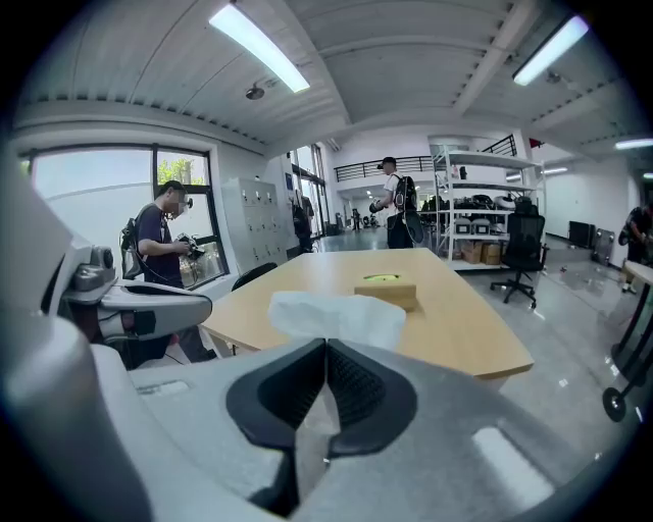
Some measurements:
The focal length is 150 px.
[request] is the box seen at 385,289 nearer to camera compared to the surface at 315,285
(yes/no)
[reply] Yes
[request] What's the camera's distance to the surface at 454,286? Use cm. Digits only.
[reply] 44.4
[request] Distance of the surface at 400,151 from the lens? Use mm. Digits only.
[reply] 4489
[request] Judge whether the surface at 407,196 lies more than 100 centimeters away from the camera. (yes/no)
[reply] Yes
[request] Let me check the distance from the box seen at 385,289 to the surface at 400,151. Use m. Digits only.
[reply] 6.255
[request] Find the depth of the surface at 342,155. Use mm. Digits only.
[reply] 5076
